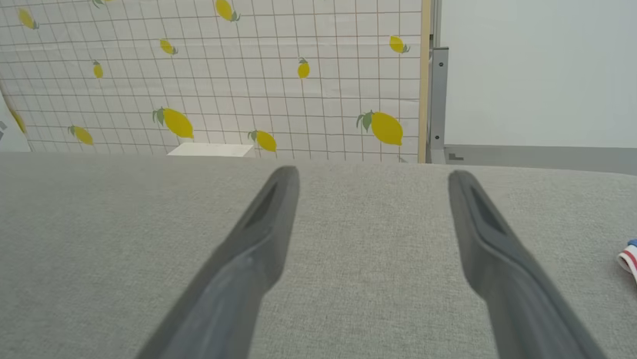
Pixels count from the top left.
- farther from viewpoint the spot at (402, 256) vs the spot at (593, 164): the spot at (593, 164)
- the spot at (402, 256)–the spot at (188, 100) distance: 92.6 centimeters
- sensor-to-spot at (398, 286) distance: 28.6 centimeters
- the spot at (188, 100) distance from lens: 108.5 centimeters
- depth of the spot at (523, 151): 108.9 centimeters
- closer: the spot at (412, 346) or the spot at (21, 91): the spot at (412, 346)
